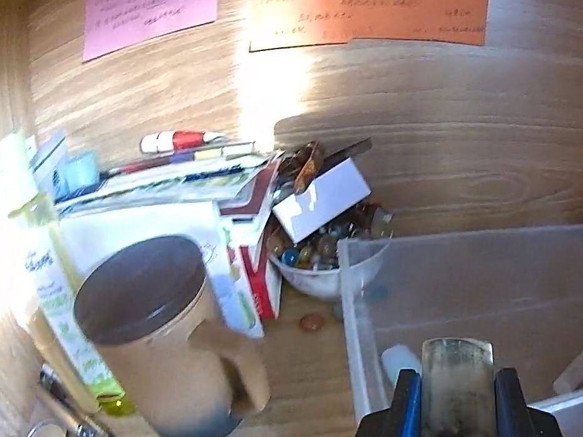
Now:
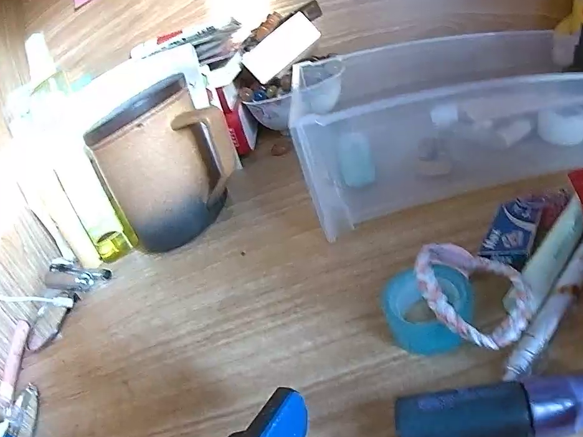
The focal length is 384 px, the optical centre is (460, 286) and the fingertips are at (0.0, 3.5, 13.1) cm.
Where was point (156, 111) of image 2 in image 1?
[175, 321]
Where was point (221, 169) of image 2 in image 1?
[248, 390]
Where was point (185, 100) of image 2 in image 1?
[206, 296]
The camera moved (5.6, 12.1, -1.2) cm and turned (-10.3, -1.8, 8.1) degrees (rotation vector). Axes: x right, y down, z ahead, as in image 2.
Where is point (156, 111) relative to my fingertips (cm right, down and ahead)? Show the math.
Match in image 1: (175, 321)
Lens distortion: too large to triangulate
Depth ~ 16.4 cm
Right of the camera ~ -19.0 cm
Down from the camera ~ -10.9 cm
Offset = (right, down, depth) - fingertips = (-19.0, -10.9, 16.4) - (0.0, 3.5, 13.1) = (-19.0, -14.4, 3.3) cm
Would the fingertips close on that exact spot? no
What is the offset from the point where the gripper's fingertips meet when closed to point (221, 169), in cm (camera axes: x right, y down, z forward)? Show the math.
Match in image 1: (248, 390)
Lens distortion: too large to triangulate
Depth ~ 20.6 cm
Right of the camera ~ -15.5 cm
Down from the camera ~ -7.6 cm
Offset = (right, down, depth) - fingertips = (-15.5, -7.6, 20.6) - (0.0, 3.5, 13.1) = (-15.5, -11.1, 7.5) cm
Would the fingertips close on that exact spot? no
